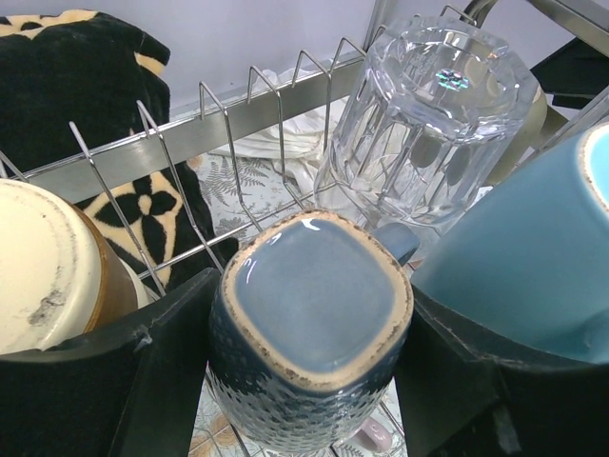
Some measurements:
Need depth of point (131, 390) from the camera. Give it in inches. 2.8 inches
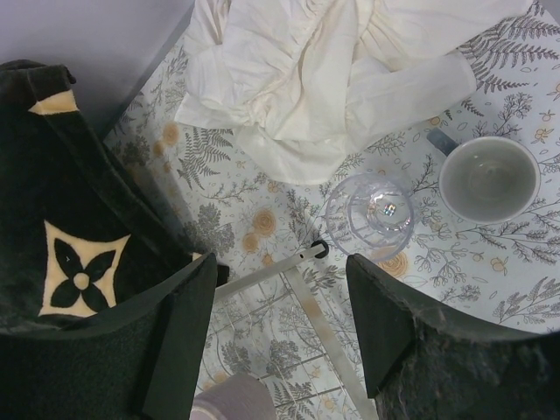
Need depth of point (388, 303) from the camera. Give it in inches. 3.6 inches
